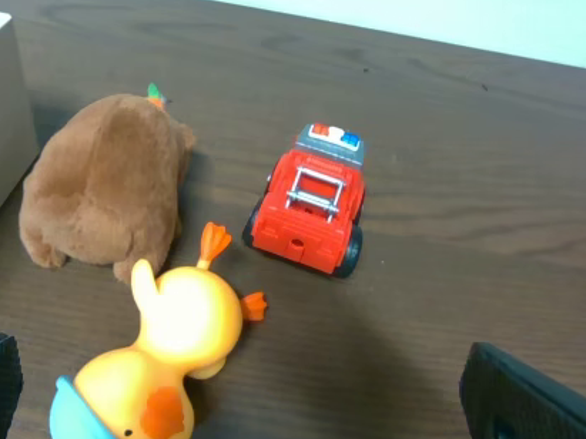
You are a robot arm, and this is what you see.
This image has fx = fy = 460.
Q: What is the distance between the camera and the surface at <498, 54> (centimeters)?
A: Somewhere near 60.3 cm.
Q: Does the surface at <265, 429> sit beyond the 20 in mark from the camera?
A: No.
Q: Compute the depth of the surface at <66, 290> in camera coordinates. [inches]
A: 9.7 in, roughly.
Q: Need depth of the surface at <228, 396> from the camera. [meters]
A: 0.230 m.
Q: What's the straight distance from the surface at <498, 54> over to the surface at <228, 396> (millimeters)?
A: That's roughly 553 mm.
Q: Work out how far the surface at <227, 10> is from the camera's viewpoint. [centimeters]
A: Somewhere near 54.2 cm.
